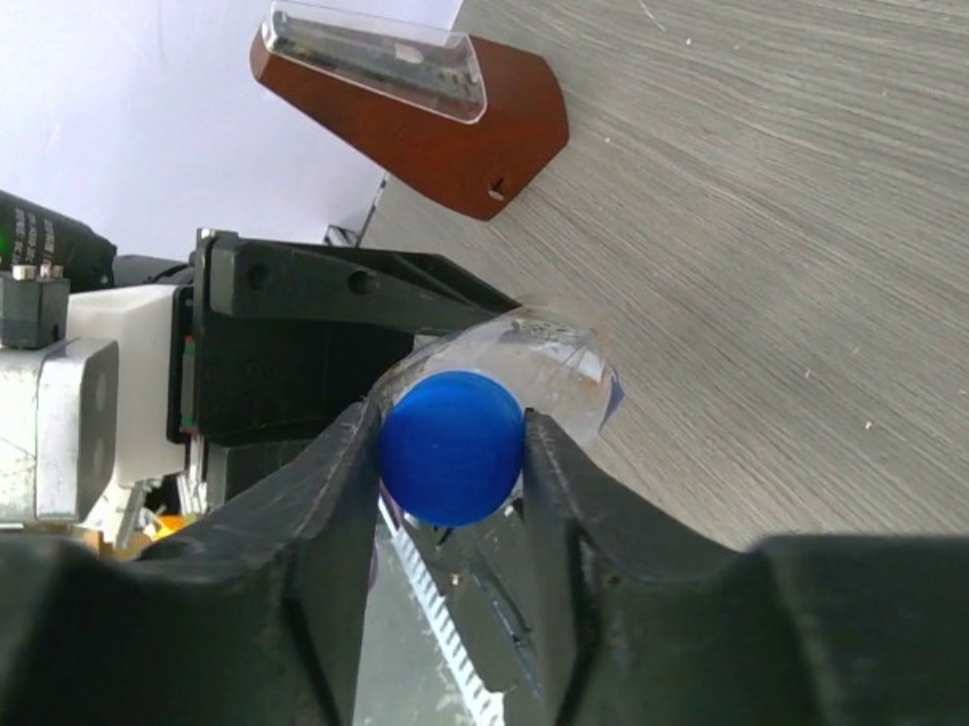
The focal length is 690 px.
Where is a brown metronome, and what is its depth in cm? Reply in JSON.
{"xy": [456, 127], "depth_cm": 44.9}
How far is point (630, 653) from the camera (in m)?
0.054
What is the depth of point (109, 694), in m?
0.043
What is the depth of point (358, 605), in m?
0.118
